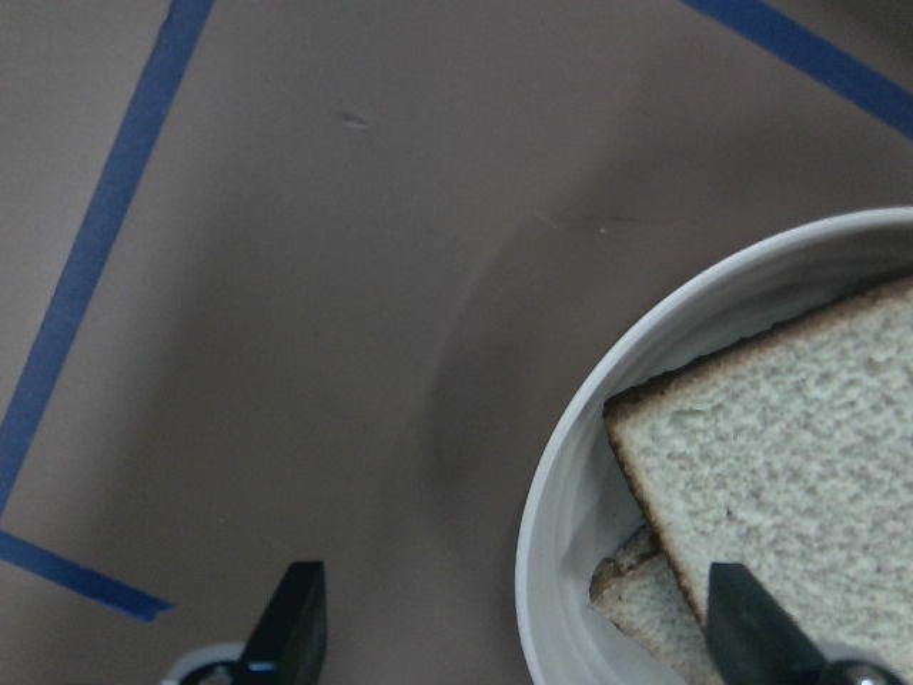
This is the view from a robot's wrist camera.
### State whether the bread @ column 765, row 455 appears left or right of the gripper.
right

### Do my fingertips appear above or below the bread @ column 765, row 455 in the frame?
below

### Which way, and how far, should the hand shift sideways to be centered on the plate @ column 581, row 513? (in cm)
right: 2.4 centimeters

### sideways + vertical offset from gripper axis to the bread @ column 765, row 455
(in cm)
right: 6.9 centimeters, up: 2.6 centimeters

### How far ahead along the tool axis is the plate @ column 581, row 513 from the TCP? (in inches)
1.6 inches

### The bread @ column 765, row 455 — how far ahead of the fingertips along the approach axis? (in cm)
1.8 centimeters

